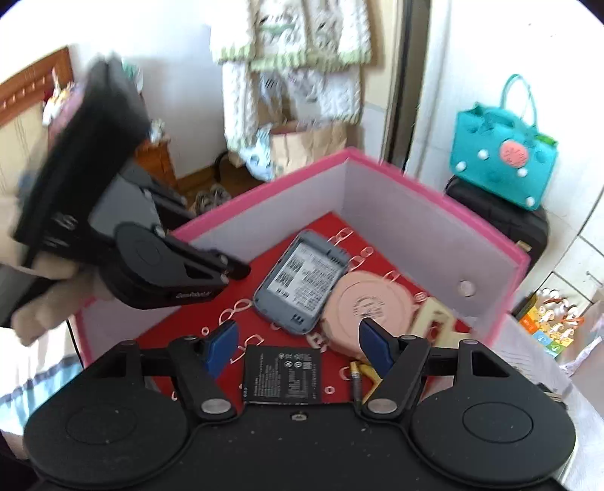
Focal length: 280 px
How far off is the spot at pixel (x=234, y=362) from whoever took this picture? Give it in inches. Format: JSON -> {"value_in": 9}
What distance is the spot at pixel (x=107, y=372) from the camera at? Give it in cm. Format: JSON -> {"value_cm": 7}
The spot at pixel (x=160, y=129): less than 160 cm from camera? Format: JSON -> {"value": true}
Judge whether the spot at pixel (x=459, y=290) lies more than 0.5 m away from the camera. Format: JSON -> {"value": false}
